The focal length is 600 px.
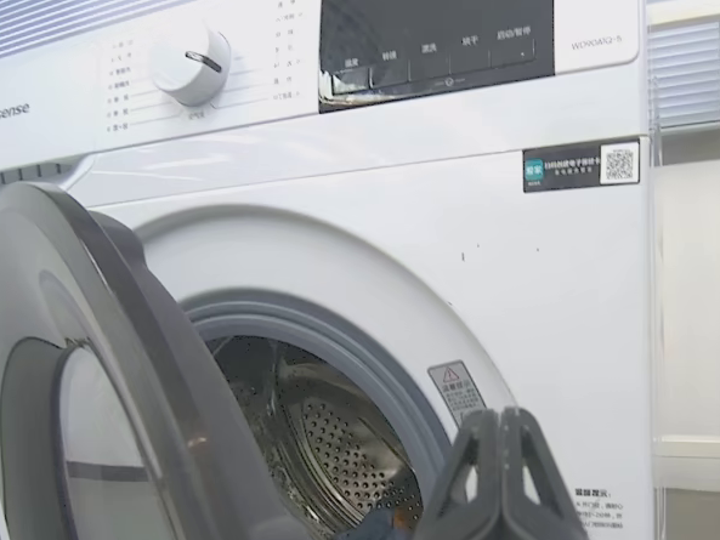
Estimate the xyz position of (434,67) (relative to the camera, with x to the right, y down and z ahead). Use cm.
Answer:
(4.8, -12.6, 38.1)

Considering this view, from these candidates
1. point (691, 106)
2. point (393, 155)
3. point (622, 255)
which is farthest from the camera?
point (691, 106)

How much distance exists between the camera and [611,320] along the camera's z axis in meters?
0.331

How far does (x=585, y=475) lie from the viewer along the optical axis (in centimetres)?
34.0

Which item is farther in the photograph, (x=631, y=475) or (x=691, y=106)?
(x=691, y=106)

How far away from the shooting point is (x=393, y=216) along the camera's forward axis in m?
0.394

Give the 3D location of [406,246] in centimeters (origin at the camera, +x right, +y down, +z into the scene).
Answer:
(3.1, -1.5, 39.1)

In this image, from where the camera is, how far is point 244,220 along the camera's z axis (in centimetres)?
45.9

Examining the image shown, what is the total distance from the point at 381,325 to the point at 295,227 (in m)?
0.093

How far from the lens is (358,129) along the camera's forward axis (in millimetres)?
406

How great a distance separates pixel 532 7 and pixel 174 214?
0.289 m

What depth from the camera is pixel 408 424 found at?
15.49 inches

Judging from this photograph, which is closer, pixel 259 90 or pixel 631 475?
pixel 631 475

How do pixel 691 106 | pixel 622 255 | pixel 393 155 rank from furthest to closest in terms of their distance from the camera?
pixel 691 106 > pixel 393 155 > pixel 622 255

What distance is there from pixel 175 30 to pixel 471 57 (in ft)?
0.742

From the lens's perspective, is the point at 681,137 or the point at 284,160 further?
the point at 681,137

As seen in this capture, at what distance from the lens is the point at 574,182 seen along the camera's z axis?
0.338 m

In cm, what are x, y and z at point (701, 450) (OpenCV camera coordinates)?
(62.9, 33.4, 97.6)

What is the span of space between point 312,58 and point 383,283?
0.158m

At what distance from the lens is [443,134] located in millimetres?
377

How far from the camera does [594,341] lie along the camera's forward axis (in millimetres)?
337

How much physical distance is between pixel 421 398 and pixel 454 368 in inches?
1.30

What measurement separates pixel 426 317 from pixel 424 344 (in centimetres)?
1.9
